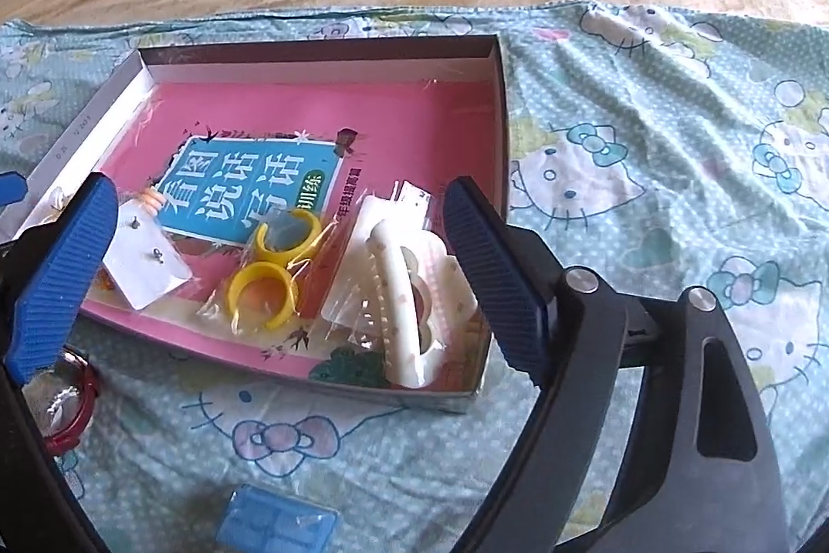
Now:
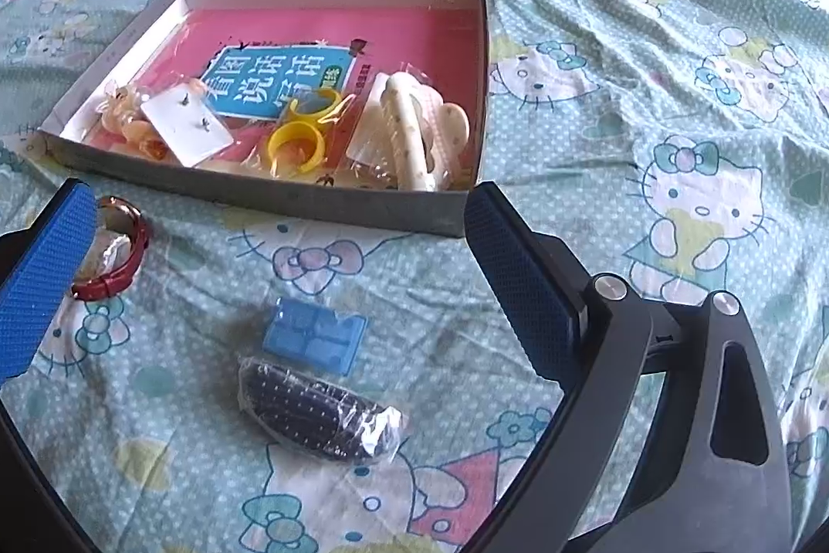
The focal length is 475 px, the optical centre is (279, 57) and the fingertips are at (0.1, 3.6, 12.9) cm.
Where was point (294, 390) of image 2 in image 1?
out of view
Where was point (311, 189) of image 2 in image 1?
[278, 356]
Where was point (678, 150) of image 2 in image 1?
[736, 279]
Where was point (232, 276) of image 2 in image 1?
[188, 448]
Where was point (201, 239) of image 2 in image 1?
[152, 403]
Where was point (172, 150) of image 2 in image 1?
[120, 287]
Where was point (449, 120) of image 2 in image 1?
[453, 278]
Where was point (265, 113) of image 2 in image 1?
[230, 235]
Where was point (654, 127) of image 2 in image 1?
[708, 246]
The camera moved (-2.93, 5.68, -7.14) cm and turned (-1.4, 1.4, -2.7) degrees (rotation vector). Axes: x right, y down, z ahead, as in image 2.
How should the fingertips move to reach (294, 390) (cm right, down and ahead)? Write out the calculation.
Same point in image 1: out of view, so can't triangulate
Depth by eye ≈ 16.6 cm
Right of the camera ≈ 0.6 cm
Down from the camera ≈ 14.2 cm
From the fingertips = (right, down, depth) − fingertips = (0.6, 14.2, 16.6) − (0.1, 3.6, 12.9) = (0.5, 10.6, 3.7) cm
Would closing now pinch that exact spot? no
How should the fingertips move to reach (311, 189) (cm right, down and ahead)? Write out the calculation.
Same point in image 1: (278, 356)
Lens distortion: too large to triangulate
Depth by eye ≈ 23.6 cm
Right of the camera = (x − centre x) × depth / focal length = (311 − 279) × 23.6 / 475 = 1.6 cm
Down from the camera = (y − centre y) × depth / focal length = (189 − 57) × 23.6 / 475 = 6.6 cm
From the fingertips = (right, down, depth) − fingertips = (1.6, 6.6, 23.6) − (0.1, 3.6, 12.9) = (1.5, 3.0, 10.7) cm
Would closing now pinch that exact spot? no
